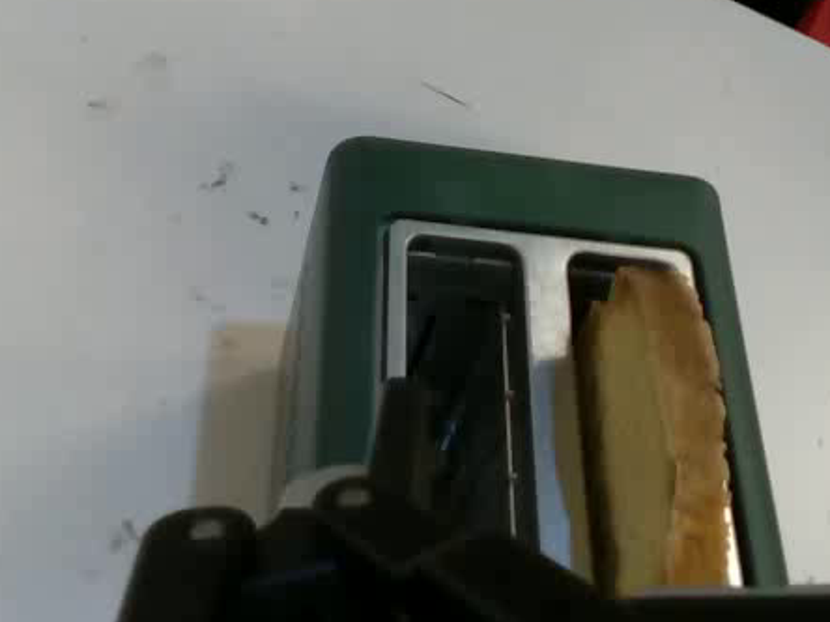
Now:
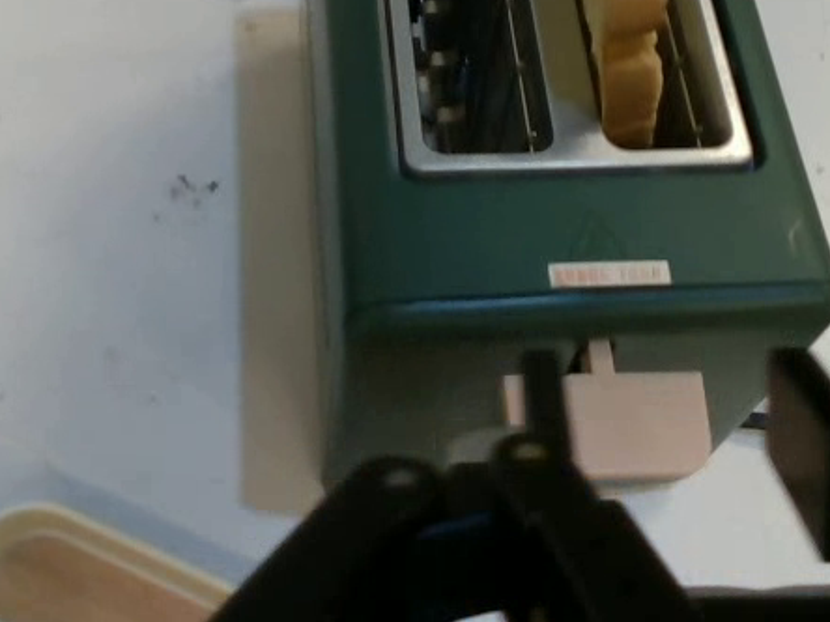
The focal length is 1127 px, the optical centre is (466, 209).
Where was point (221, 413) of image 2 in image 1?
out of view
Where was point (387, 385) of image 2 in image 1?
out of view
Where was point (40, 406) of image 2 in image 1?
out of view
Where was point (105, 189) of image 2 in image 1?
[38, 530]
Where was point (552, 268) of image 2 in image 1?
out of view
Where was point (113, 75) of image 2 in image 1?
[70, 388]
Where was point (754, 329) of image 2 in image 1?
out of view
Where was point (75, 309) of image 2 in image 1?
out of view
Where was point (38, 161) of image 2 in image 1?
out of view
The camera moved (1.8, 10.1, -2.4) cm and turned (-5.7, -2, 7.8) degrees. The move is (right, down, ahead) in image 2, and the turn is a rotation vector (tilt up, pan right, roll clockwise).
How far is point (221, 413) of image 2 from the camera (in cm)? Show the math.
Same point in image 1: out of view, so can't triangulate
Estimated depth ≈ 41.2 cm
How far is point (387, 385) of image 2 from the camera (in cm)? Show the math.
Same point in image 1: out of view, so can't triangulate
Estimated depth ≈ 29.1 cm
